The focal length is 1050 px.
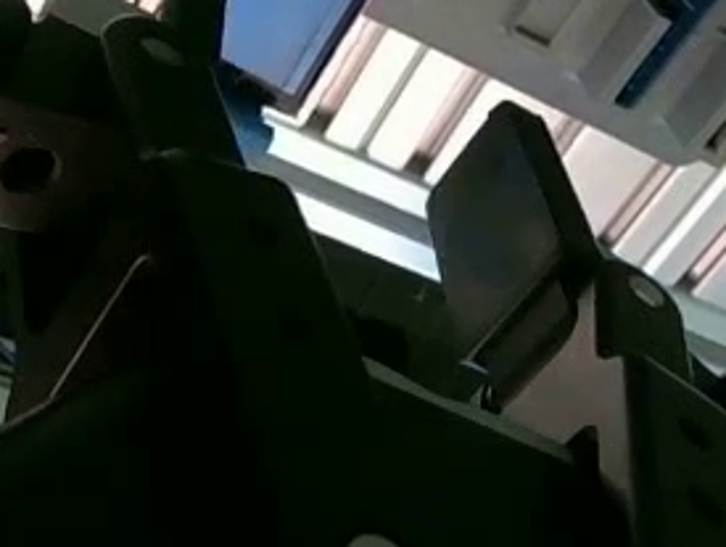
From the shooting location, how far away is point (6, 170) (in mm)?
102

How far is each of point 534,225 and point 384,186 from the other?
0.243 metres

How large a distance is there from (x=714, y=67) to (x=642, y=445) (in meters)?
0.272

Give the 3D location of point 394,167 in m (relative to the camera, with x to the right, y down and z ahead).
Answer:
(0.011, -0.038, 0.374)

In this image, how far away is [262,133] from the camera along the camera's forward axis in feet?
0.583

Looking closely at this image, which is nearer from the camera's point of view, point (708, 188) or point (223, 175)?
point (223, 175)

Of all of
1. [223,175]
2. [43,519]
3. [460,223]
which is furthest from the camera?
[460,223]

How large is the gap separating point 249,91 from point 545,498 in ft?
0.356

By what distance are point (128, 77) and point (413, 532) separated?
0.056m

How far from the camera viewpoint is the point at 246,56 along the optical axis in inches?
6.82

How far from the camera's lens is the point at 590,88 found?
0.333 m

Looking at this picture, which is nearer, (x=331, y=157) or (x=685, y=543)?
(x=685, y=543)

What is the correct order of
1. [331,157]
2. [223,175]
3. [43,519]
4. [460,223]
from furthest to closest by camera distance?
[331,157] > [460,223] > [223,175] > [43,519]

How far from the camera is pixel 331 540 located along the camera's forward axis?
0.067 meters

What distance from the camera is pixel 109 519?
2.74 inches

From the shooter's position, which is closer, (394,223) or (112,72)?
(112,72)

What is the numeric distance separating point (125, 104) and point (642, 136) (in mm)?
288

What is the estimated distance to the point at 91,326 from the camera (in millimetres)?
96

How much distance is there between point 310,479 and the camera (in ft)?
0.230

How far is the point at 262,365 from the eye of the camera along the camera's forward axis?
76 mm

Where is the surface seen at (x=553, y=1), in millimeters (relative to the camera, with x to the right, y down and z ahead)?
(59, -84, 322)

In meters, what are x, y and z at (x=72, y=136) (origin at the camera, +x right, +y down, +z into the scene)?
(-0.029, -0.014, 0.102)
